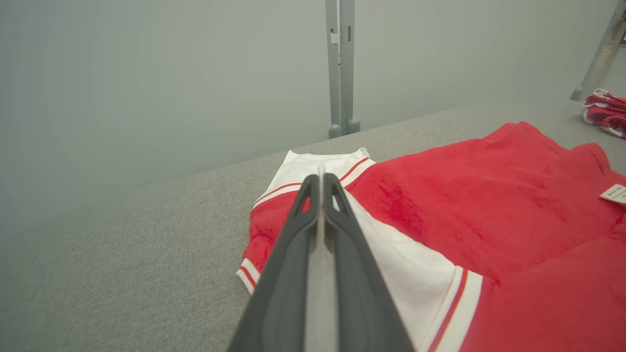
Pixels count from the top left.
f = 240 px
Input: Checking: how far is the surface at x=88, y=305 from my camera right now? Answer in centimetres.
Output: 18.8 cm
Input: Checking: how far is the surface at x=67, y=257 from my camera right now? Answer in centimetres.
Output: 23.5 cm
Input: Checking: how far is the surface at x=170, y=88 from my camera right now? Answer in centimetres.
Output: 52.8 cm
